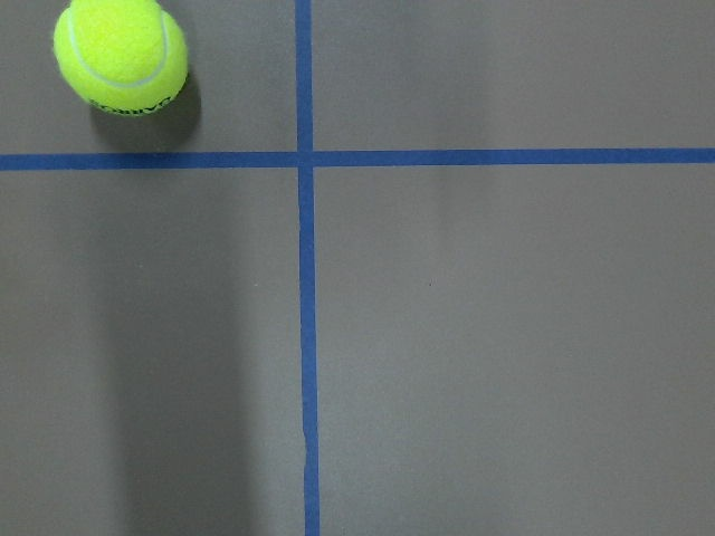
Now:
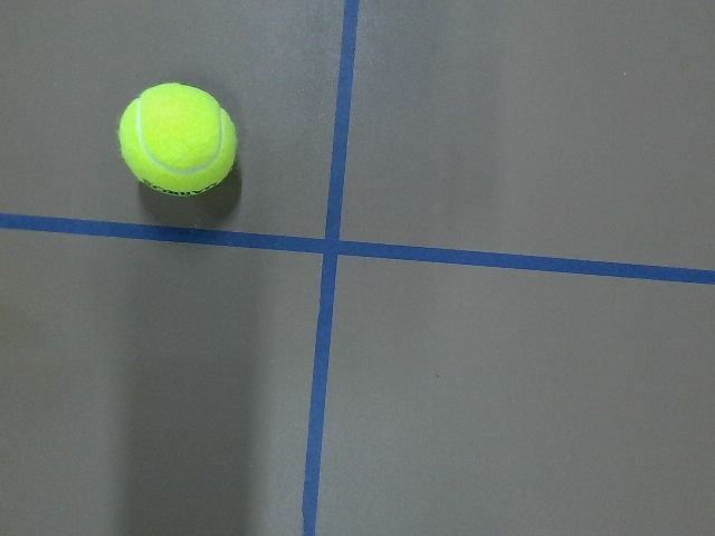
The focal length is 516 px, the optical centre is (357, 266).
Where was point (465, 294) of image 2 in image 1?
[452, 197]
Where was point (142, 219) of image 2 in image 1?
[99, 148]
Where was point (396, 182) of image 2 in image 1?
[368, 81]
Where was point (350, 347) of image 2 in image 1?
[335, 264]
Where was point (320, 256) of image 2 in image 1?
[294, 170]
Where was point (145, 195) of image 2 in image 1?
[99, 122]
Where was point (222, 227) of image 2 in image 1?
[186, 148]
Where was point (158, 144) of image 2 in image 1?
[96, 55]
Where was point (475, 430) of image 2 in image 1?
[472, 336]
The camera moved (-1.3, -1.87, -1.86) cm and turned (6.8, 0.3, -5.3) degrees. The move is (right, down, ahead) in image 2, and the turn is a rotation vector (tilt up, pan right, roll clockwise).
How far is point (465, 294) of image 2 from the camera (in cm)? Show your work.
In image 1: (452, 197)
Lens distortion: small
Without the rotation = (452, 197) rotated by (-6.8, -0.3, 5.3) degrees = (452, 267)
Shift in y = 267 − 294 = -27 px
Pixels from centre = 267 − 266 = 1 px
Depth = (focal length × move down − pixels from centre × move ahead) / shift = (516 × (-1.87) − 1 × (-1.86)) / (-27) = (-964.92 − (-1.86)) / (-27) = -963.06 / (-27) = 35.7 cm
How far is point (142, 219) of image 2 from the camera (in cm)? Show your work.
In image 1: (99, 148)
Lens distortion: small
Without the rotation = (99, 148) rotated by (-6.8, -0.3, 5.3) degrees = (110, 188)
Shift in x = 110 − 142 = -32 px
Pixels from centre = 110 − 357 = -247 px
Depth = (focal length × move right − pixels from centre × move ahead) / shift = (516 × (-1.3) − (-247) × (-1.86)) / (-32) = (-670.8 − 459.42) / (-32) = -1130.22 / (-32) = 35.3 cm
